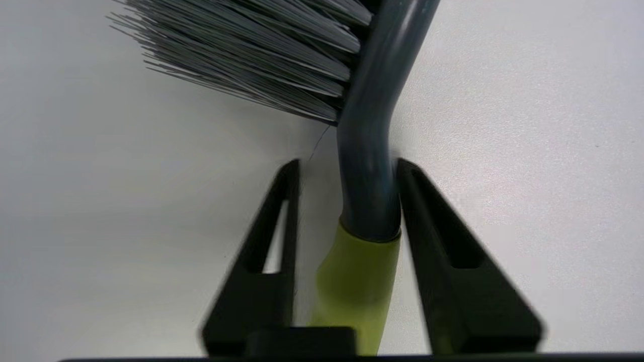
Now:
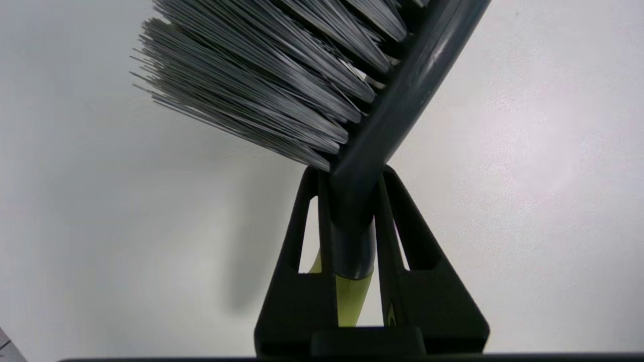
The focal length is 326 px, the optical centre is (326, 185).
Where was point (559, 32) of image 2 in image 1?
[630, 182]
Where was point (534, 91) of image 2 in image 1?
[579, 239]
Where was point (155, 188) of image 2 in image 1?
[32, 225]
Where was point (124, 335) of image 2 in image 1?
out of view
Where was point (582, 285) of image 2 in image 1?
out of view
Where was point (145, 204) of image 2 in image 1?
[9, 244]
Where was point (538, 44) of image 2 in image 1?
[602, 188]
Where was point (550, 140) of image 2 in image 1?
[577, 298]
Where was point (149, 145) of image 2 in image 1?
[39, 164]
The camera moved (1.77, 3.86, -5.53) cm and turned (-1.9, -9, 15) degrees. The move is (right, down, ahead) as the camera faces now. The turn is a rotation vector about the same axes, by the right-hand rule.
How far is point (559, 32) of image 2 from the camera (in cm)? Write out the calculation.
Same point in image 1: (630, 182)
Lens distortion: small
Corrected for the turn = (630, 182) rotated by (1.9, 9, -15) degrees = (729, 68)
Parallax in x = 729 - 559 = 170 px
Pixels from centre = 729 - 326 = 403 px
Depth = (focal length * move right - pixels from centre * move ahead) / parallax = (326 * 1.77 - 403 * (-5.53)) / 170 = (577.02 - (-2228.59)) / 170 = 2805.61 / 170 = 16.5 cm
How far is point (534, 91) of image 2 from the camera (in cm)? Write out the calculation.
Same point in image 1: (579, 239)
Lens distortion: small
Corrected for the turn = (579, 239) rotated by (1.9, 9, -15) degrees = (677, 151)
Parallax in x = 677 - 534 = 143 px
Pixels from centre = 677 - 326 = 351 px
Depth = (focal length * move right - pixels from centre * move ahead) / parallax = (326 * 1.77 - 351 * (-5.53)) / 143 = (577.02 - (-1941.03)) / 143 = 2518.05 / 143 = 17.6 cm
